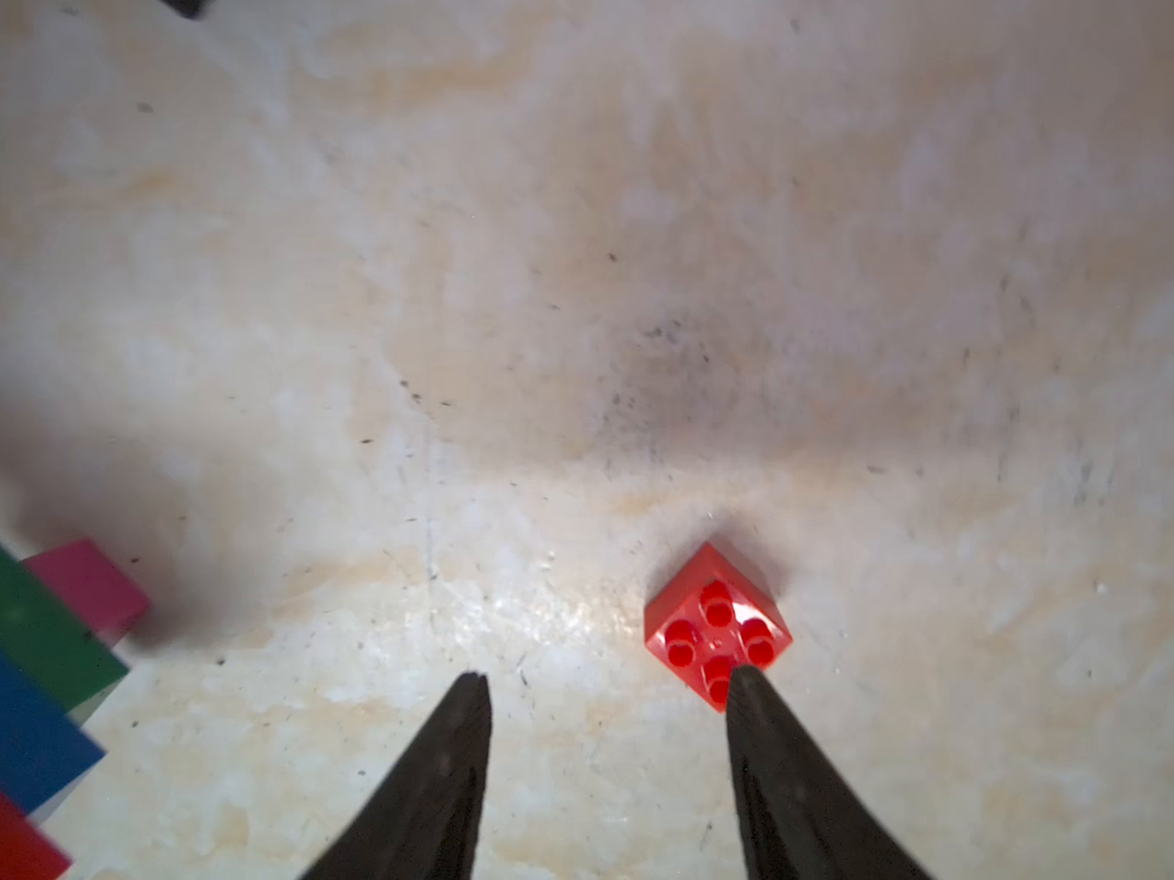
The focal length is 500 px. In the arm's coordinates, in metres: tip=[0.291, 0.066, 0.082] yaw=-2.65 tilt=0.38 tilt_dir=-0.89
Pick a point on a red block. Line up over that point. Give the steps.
Red block: pixel (712, 628)
Going straight down, the gripper lands at: (620, 574)
Error right in the picture ~ 0.028 m
Error up in the picture ~ -0.007 m
Picture right, in the arm's axes = (cos(yaw), sin(yaw)) = (cos(-2.65), sin(-2.65)) = (-0.882, -0.472)
Picture up, in the arm's axes = (-sin(yaw), cos(yaw)) = (0.472, -0.882)
Move = error right * picture right + error up * picture up = 0.028 * (-0.882, -0.472) + (-0.007) * (0.472, -0.882) = (-0.028, -0.007) m
Target = tip + move = (0.291, 0.066) + (-0.028, -0.007) = (0.263, 0.059) m
Length of the move = sqrt((-0.028)**2 + (-0.007)**2) = 0.029 m
Lined up already (within 0.02 m)? 0.029 >= 0.02, so no
